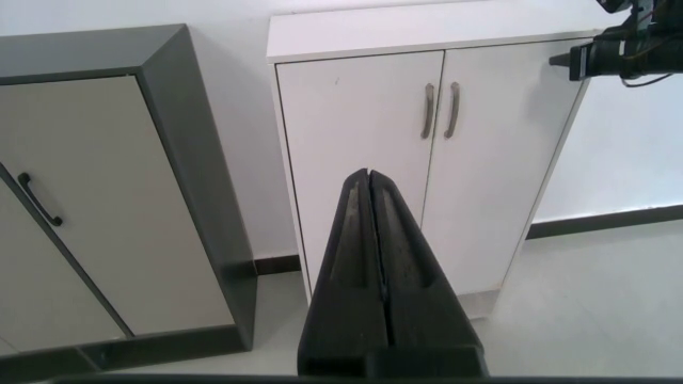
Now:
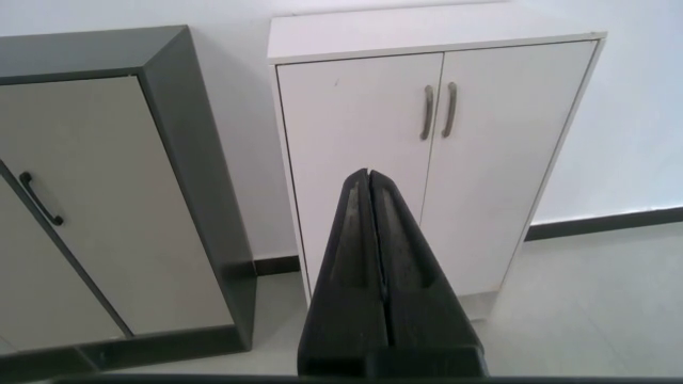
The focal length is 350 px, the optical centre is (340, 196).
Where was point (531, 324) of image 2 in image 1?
[533, 323]
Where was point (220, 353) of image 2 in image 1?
[221, 353]
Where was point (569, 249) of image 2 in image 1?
[570, 247]
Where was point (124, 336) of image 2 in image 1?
[125, 336]
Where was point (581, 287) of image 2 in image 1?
[582, 285]
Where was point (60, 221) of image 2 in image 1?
[59, 222]
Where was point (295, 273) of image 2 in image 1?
[295, 272]
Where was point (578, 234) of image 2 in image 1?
[579, 232]
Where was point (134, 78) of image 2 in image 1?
[133, 78]
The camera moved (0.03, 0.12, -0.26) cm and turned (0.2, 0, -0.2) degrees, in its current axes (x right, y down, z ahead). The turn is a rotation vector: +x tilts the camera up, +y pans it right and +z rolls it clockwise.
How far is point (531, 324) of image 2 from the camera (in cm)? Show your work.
In image 1: (533, 323)
Lens distortion: small
Without the rotation = (533, 323) rotated by (-0.2, 0, 0.2) degrees = (533, 325)
Shift in x = 533 − 531 = 2 px, too small to triangulate
Estimated depth ≈ 85.5 cm
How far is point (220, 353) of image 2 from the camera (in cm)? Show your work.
In image 1: (221, 353)
Lens distortion: small
Without the rotation = (221, 353) rotated by (-0.2, 0, 0.2) degrees = (220, 354)
Shift in y = 354 − 353 = 1 px, too small to triangulate
Estimated depth ≈ 82.0 cm
